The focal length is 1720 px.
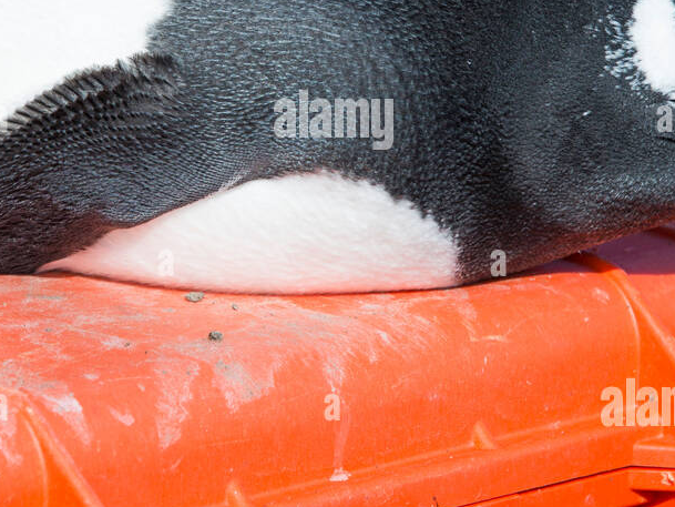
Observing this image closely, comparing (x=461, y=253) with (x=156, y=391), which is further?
(x=461, y=253)

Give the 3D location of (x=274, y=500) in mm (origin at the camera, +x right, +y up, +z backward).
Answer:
(-56, -219, -1535)

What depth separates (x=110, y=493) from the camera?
56.7 inches

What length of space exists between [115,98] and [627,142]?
1.79 feet

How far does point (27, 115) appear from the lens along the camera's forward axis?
1624 mm

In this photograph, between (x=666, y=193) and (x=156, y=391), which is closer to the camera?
(x=156, y=391)

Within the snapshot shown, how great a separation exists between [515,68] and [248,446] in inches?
20.4

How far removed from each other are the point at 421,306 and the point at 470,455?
172 millimetres

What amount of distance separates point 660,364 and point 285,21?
540 mm

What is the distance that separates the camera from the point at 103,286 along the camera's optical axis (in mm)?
1760

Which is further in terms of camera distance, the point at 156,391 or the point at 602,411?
the point at 602,411

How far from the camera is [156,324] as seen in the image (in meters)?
1.64

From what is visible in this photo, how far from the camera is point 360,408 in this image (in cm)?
160

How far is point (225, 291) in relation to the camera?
177cm

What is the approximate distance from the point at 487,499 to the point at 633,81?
0.46 metres

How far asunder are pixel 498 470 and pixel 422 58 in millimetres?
415

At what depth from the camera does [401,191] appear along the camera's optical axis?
173 centimetres

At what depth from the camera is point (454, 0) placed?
176 cm

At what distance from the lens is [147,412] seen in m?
1.47

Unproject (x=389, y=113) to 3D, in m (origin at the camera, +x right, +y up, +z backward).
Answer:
(0.05, 0.14, -1.70)

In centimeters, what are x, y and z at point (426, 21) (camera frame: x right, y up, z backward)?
(9, 23, -174)
